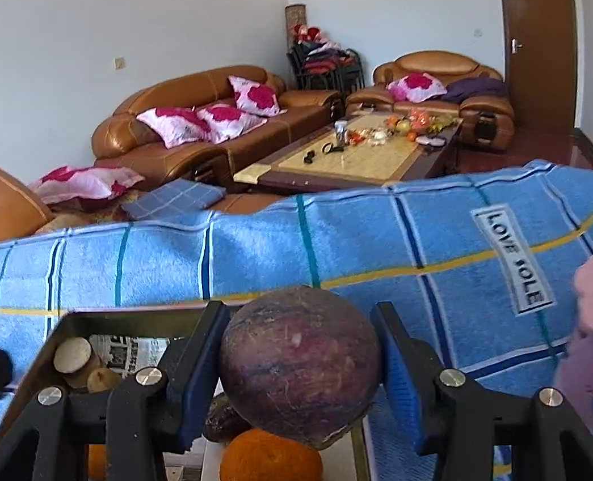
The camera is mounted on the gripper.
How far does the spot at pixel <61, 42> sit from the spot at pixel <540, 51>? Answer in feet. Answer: 14.6 ft
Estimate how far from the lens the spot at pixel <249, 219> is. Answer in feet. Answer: 0.9 ft
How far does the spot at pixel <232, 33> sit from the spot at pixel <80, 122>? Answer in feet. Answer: 6.2 ft
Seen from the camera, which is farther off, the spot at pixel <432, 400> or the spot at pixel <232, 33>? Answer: the spot at pixel <232, 33>
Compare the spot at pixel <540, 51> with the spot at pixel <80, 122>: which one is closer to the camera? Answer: the spot at pixel <80, 122>
